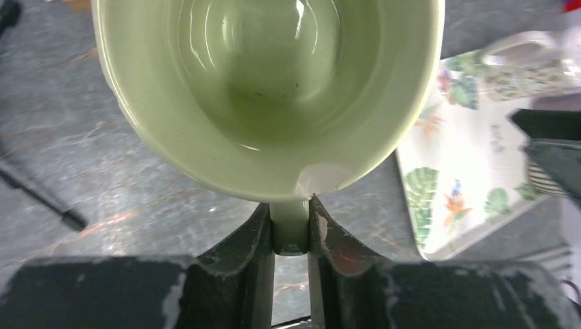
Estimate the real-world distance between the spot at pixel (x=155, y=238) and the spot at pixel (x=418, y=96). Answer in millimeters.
approx. 309 millimeters

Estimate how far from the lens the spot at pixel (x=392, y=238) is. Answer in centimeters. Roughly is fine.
approx. 45 centimeters

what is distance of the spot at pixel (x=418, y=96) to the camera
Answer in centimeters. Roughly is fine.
approx. 11 centimeters

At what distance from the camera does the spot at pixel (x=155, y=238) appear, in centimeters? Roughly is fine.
approx. 32 centimeters

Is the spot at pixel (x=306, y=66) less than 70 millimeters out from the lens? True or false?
false

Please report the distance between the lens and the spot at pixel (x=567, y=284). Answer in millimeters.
approx. 657 millimeters

